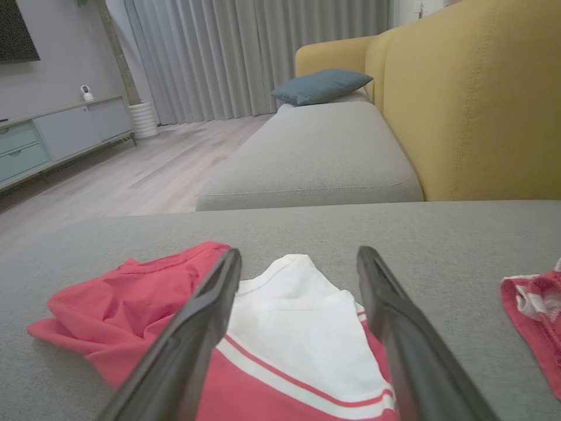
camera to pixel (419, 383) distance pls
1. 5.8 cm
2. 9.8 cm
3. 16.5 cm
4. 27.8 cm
1
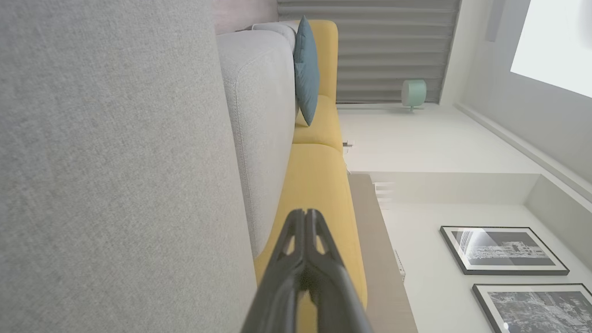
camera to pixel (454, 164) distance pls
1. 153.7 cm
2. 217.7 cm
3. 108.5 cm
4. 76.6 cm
2
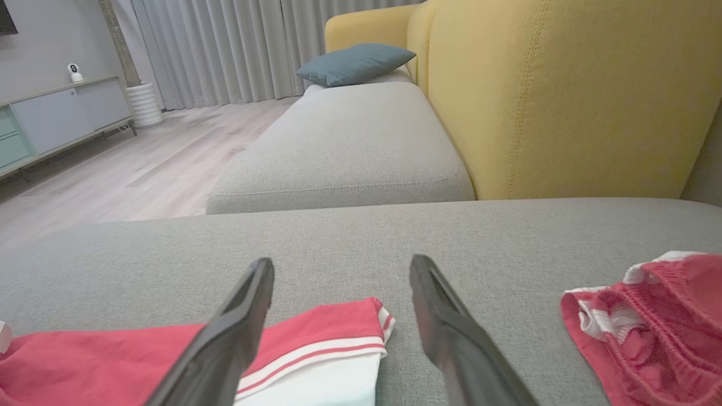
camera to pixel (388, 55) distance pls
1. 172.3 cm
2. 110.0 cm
1
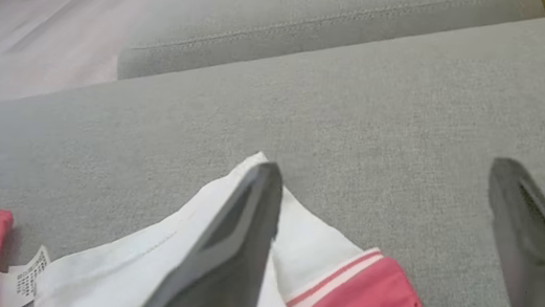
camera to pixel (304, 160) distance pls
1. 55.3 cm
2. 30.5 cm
2
